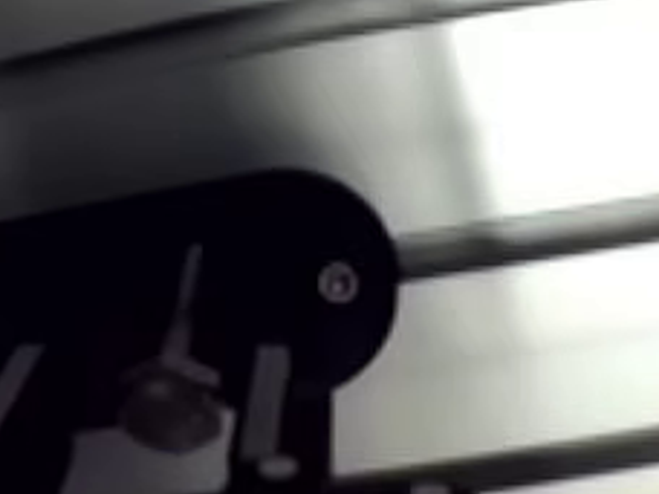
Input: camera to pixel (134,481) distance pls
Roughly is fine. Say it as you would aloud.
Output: two hundred thirty-seven millimetres
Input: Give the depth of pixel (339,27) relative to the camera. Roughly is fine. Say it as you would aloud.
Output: two hundred fourteen millimetres
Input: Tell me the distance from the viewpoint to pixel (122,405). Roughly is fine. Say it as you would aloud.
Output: one hundred seventy-seven millimetres
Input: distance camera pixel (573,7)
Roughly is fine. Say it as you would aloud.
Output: two hundred four millimetres
